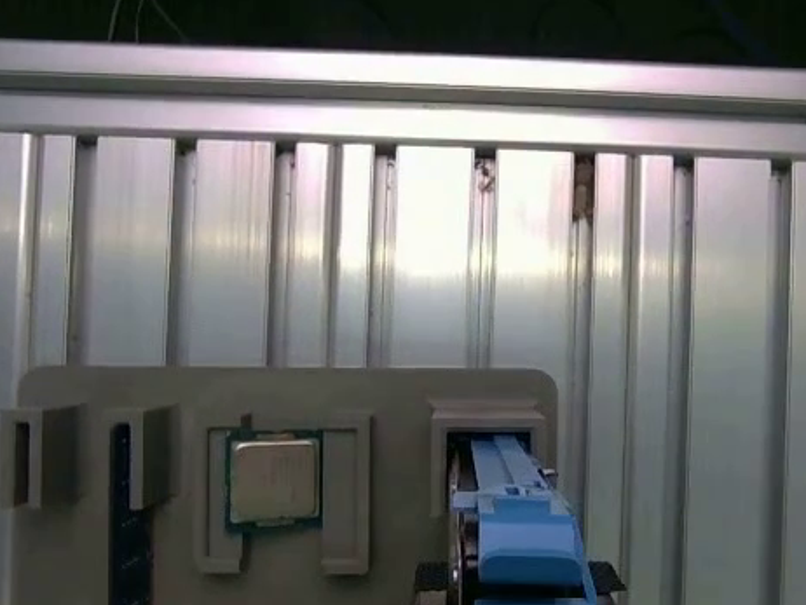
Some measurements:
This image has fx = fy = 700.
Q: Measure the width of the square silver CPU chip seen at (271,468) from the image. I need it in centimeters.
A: roughly 3.3 cm
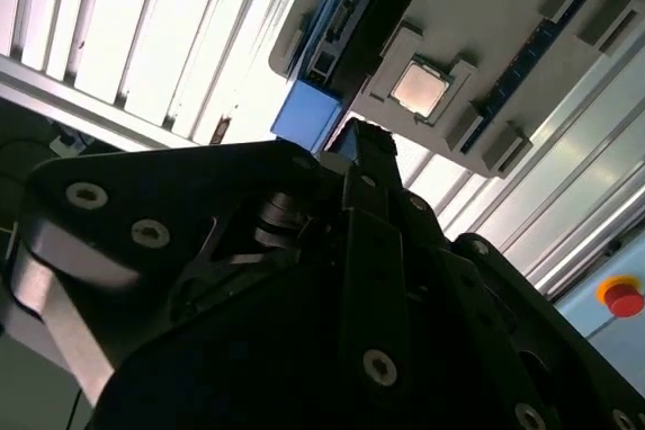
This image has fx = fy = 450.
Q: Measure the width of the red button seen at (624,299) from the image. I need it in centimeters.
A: roughly 2.8 cm
